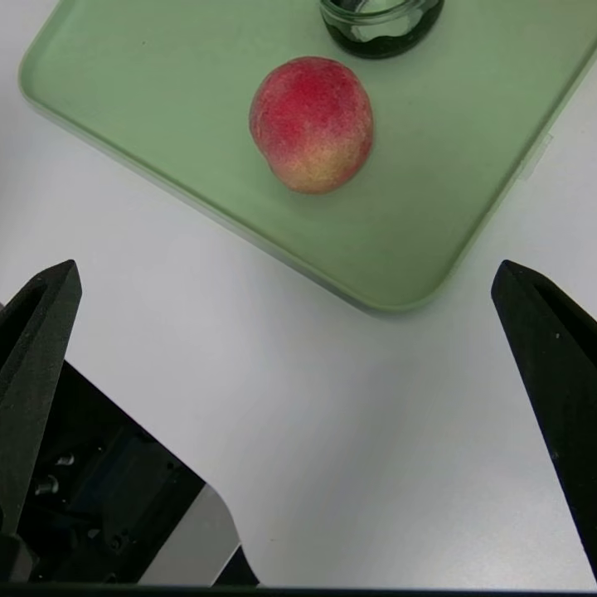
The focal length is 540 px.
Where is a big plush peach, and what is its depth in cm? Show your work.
Position in the image: (309, 114)
Edge pixels: (278, 66), (348, 179)
Size in pixels = √((348 − 278)² + (179 − 66)²) = 133 px
True size ≈ 7.4 cm
Distance from the camera = focal length × true size / size in pixels = 540 × 7.4 / 133 = 30.0 cm
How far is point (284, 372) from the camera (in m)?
0.329
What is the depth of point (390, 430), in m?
0.303
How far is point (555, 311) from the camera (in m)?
0.101
